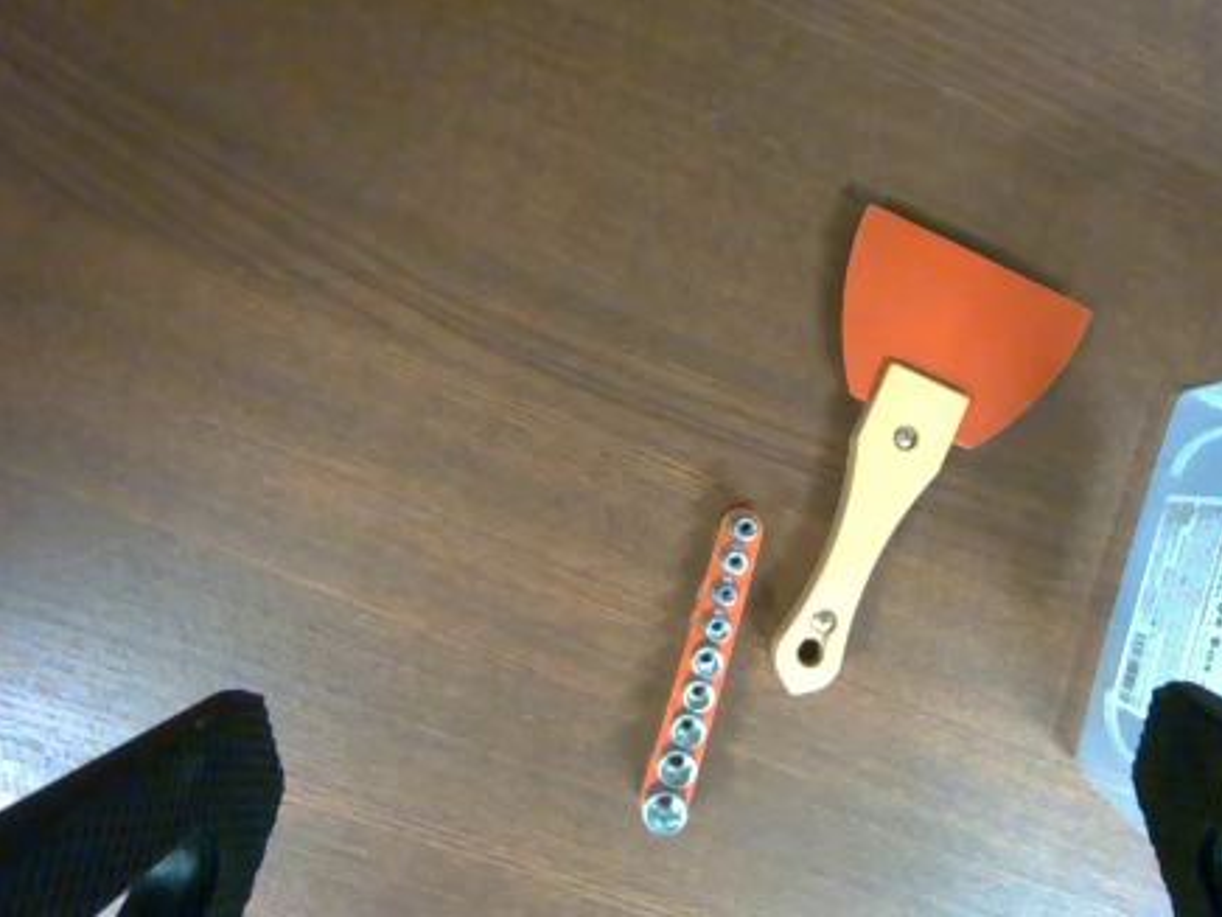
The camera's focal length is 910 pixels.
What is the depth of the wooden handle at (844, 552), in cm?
34.4
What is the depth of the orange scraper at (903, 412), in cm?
34.9
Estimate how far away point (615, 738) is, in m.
0.35
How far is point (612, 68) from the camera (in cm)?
36.2
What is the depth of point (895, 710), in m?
0.36
